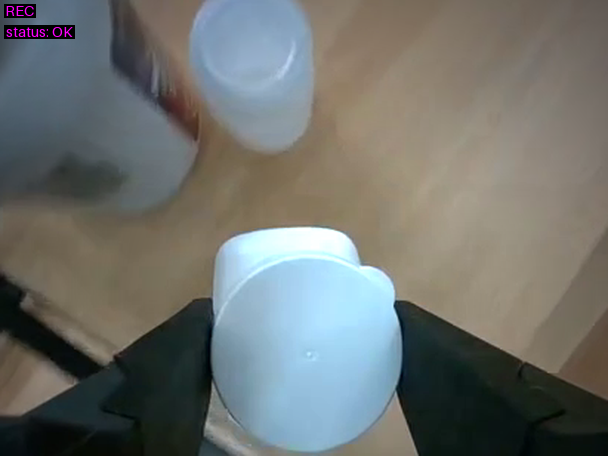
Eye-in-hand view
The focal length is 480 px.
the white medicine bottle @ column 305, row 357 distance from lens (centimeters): 9.3
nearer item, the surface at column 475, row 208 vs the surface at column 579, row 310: surface at column 475, row 208
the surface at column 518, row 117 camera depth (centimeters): 18.6
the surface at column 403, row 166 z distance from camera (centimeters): 18.7
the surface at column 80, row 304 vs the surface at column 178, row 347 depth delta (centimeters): 10.4
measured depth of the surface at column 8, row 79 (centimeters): 7.3
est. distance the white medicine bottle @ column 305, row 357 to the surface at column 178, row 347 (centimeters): 2.7
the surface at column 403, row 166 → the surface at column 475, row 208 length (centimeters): 3.1
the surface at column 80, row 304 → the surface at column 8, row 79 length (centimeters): 12.7
